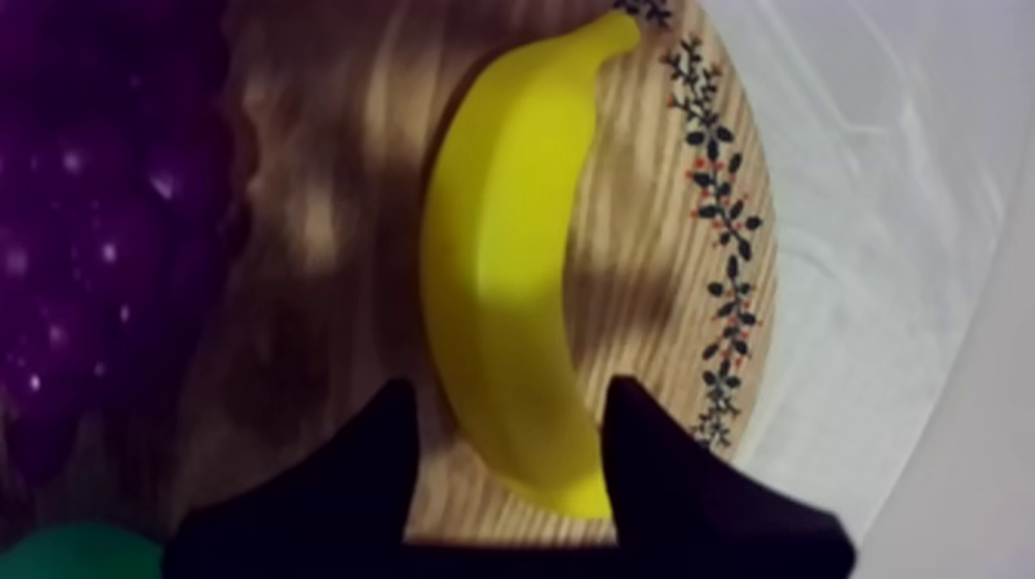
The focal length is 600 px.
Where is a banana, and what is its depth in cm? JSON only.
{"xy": [509, 262], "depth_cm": 12.7}
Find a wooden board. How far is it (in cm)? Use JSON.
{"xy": [331, 231], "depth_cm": 13.9}
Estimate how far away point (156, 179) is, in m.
0.082
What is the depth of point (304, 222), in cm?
13.5
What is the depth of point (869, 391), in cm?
28.8
